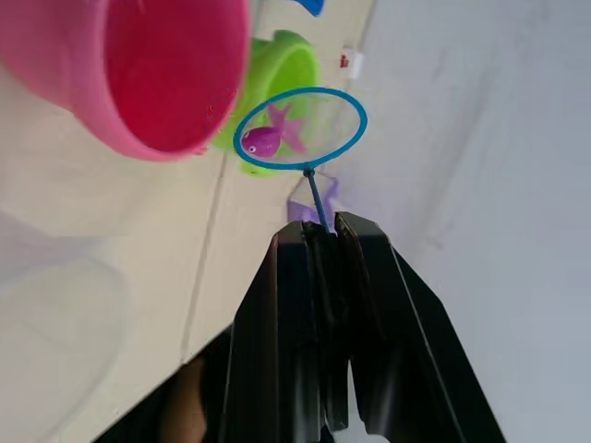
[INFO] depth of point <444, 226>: 28.4 in
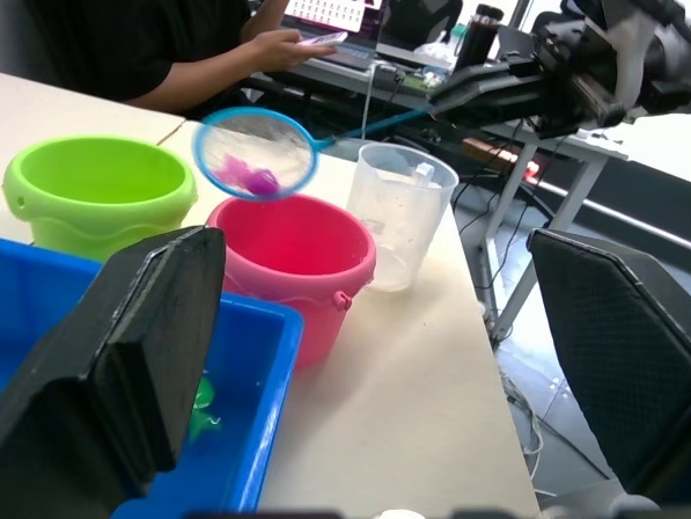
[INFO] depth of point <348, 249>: 13.0 in
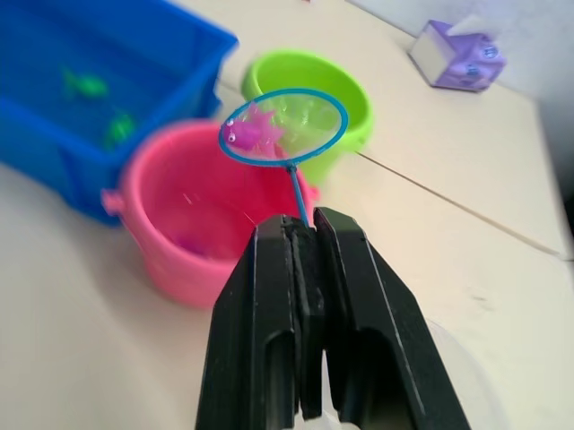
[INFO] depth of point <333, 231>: 2.8 in
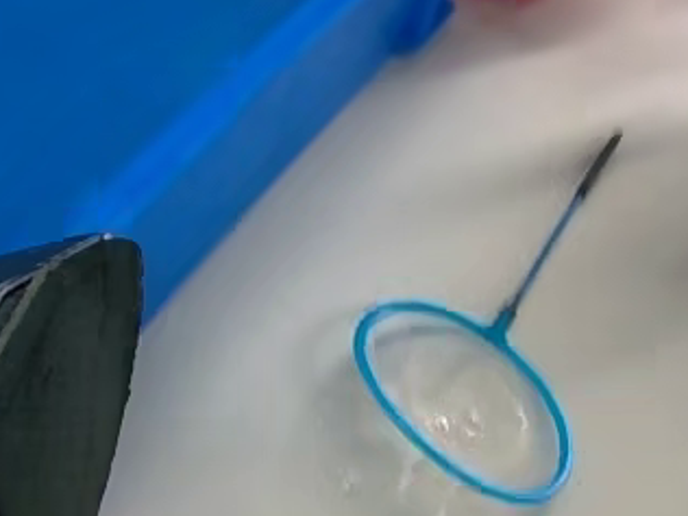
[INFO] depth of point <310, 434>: 9.5 in
